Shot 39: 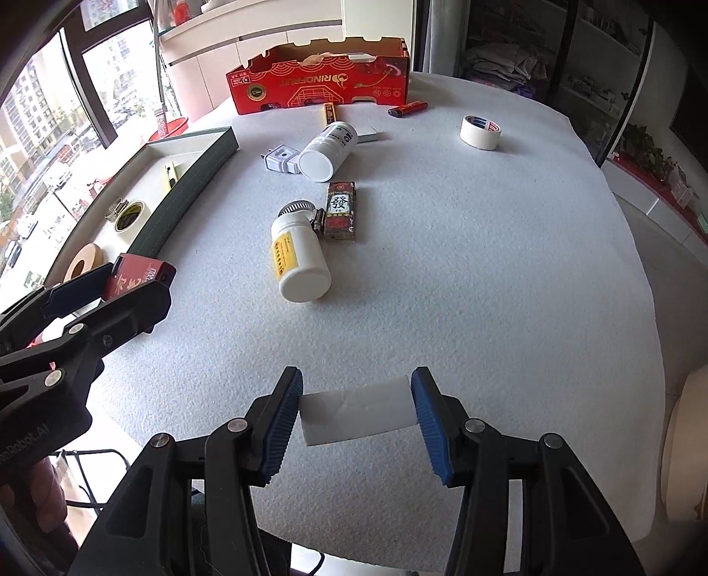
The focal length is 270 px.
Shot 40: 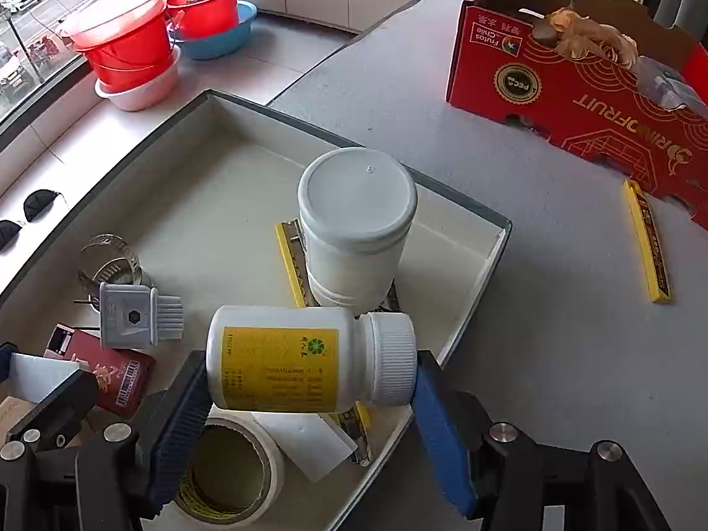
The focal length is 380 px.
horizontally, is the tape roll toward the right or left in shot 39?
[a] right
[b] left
a
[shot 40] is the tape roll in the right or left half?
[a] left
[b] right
a
